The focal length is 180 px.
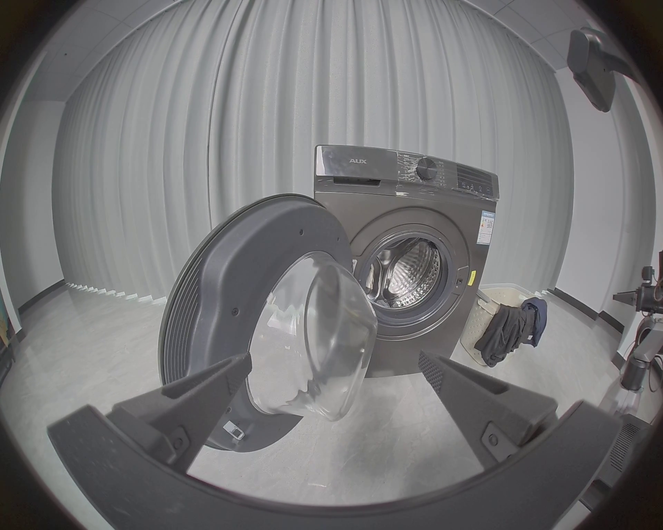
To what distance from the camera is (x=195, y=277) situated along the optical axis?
0.457 ft

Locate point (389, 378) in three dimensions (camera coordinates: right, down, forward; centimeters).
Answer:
(25.5, 49.8, 68.5)

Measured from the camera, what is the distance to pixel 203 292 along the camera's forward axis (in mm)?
142

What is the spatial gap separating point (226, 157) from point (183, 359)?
1.109 m

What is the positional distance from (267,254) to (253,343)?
0.100 metres

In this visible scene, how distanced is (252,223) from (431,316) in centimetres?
64.2

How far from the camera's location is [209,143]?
77.4 centimetres

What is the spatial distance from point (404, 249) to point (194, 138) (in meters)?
1.331

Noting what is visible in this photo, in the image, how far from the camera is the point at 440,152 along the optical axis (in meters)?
0.876

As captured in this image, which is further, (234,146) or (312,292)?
(234,146)

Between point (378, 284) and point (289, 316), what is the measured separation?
71.8 centimetres

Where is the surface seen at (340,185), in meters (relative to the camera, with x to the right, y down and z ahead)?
(0.025, -0.205, 0.442)

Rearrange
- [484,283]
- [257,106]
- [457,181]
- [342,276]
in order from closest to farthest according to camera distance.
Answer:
[342,276], [457,181], [257,106], [484,283]

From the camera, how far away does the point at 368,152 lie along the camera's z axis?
0.414 metres

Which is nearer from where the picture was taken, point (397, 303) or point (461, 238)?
point (461, 238)

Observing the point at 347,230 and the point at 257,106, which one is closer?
the point at 347,230

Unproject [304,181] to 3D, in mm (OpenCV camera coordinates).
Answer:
(-142, -454, 923)

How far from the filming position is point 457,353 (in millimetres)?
786

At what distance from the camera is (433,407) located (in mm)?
529

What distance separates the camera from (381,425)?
0.489 m

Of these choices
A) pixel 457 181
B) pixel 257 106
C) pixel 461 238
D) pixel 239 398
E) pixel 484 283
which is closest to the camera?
pixel 239 398

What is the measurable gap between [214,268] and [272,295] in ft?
0.245

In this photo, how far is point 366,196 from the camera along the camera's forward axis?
44.9 cm
